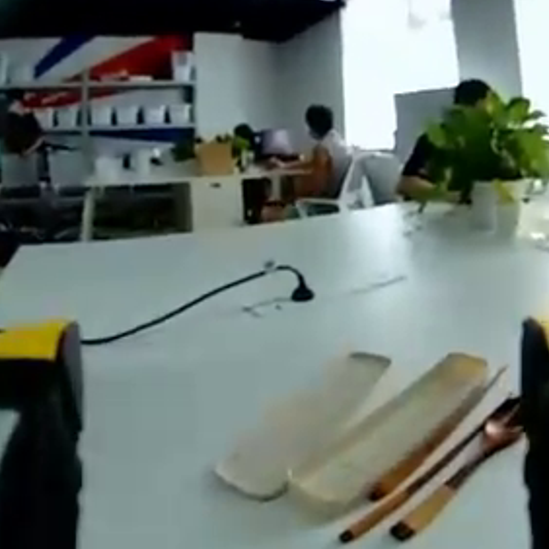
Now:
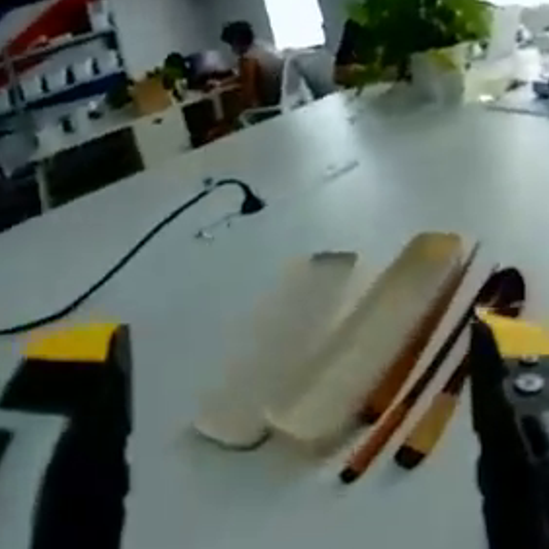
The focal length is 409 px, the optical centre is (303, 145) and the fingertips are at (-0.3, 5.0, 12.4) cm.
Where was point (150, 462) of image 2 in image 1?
[165, 493]
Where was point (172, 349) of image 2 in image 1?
[204, 403]
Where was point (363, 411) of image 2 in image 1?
[371, 490]
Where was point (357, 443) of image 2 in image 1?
[360, 514]
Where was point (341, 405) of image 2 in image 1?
[354, 480]
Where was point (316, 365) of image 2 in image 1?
[338, 444]
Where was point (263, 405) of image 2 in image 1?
[286, 466]
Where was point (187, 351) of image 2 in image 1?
[221, 408]
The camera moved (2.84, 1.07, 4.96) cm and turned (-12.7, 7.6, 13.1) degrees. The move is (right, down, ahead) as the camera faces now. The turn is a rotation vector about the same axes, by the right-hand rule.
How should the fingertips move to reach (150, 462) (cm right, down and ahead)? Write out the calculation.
Match in image 1: (165, 493)
Lens distortion: too large to triangulate
Estimated depth ≈ 20.1 cm
Right of the camera ≈ -10.4 cm
Down from the camera ≈ 21.6 cm
Offset = (right, down, depth) - fingertips = (-10.4, 21.6, 20.1) - (-0.3, 5.0, 12.4) = (-10.1, 16.6, 7.7) cm
Would the fingertips close on that exact spot? no
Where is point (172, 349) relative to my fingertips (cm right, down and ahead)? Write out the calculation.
Match in image 1: (204, 403)
Lens distortion: too large to triangulate
Estimated depth ≈ 32.5 cm
Right of the camera ≈ -12.0 cm
Down from the camera ≈ 18.5 cm
Offset = (right, down, depth) - fingertips = (-12.0, 18.5, 32.5) - (-0.3, 5.0, 12.4) = (-11.7, 13.5, 20.1) cm
Would the fingertips close on that exact spot? no
